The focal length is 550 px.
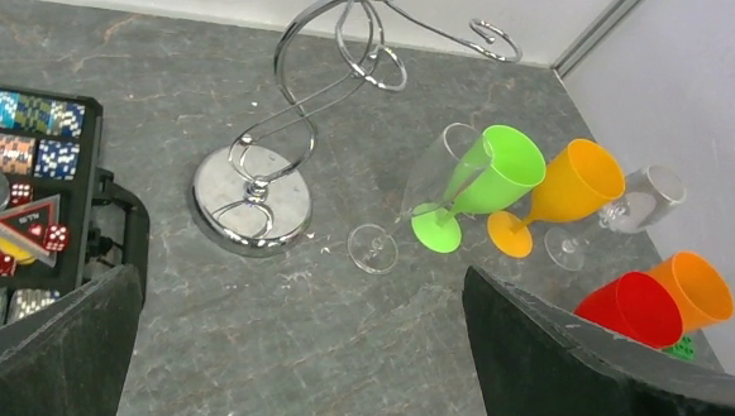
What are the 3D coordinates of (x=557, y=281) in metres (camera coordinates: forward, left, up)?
(0.787, -0.261, -0.102)

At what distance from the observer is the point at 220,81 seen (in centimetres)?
71.7

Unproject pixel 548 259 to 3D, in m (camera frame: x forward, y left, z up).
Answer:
(0.802, -0.253, -0.074)

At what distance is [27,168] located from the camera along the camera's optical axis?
0.477m

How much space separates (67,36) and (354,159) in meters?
0.398

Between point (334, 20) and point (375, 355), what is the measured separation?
0.540 meters

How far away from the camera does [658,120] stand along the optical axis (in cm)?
97.7

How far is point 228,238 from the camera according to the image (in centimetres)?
58.2

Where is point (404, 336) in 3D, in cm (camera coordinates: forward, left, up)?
(63.1, -4.0, -14.7)

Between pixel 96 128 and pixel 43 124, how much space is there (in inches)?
1.98

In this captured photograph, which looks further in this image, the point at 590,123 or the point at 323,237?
the point at 590,123

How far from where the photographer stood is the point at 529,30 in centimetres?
102.6

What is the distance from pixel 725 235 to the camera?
0.885 meters

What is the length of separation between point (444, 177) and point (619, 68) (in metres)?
0.669

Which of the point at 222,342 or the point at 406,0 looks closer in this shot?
the point at 222,342

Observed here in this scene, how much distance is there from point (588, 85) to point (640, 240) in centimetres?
33.7

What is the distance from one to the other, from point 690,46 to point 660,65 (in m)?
0.051

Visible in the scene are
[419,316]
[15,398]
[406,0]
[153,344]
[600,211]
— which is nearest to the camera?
[15,398]

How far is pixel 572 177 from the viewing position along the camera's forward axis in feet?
2.146

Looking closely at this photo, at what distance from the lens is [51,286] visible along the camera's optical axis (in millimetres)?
440

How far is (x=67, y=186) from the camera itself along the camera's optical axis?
492mm

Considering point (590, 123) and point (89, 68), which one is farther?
point (590, 123)

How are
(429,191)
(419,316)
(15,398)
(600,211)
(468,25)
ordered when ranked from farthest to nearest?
(468,25), (600,211), (419,316), (429,191), (15,398)
